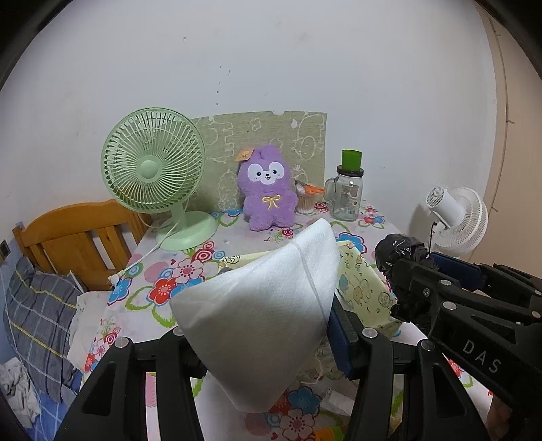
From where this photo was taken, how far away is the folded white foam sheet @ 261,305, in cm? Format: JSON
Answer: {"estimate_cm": 7.2}
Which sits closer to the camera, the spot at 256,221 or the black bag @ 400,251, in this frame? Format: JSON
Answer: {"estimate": "black bag @ 400,251"}
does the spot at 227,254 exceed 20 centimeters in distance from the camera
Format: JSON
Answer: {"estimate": true}
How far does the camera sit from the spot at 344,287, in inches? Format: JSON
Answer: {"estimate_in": 12.3}
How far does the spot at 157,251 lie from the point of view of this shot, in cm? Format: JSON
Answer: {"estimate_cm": 45.3}
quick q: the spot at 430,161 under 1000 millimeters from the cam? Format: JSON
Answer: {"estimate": true}
